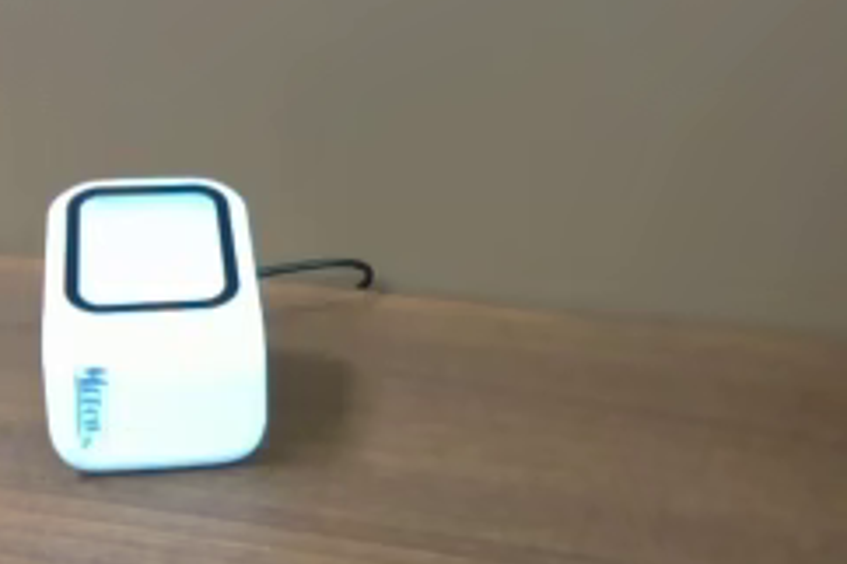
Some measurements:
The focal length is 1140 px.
how wide would u say the white scanner at pixel column 152, row 327 is
In inches, please. A rough figure will do. Format: JSON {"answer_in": 3}
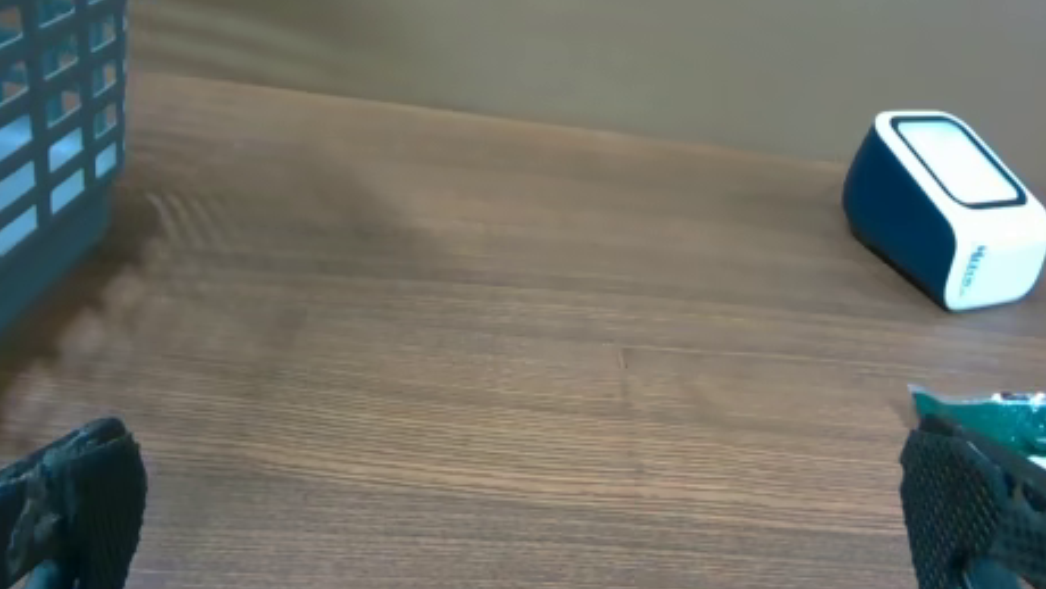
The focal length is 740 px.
how wide would u say the white cube barcode scanner at pixel column 942, row 210 is
In inches, please. A rough figure will do. Format: JSON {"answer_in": 5}
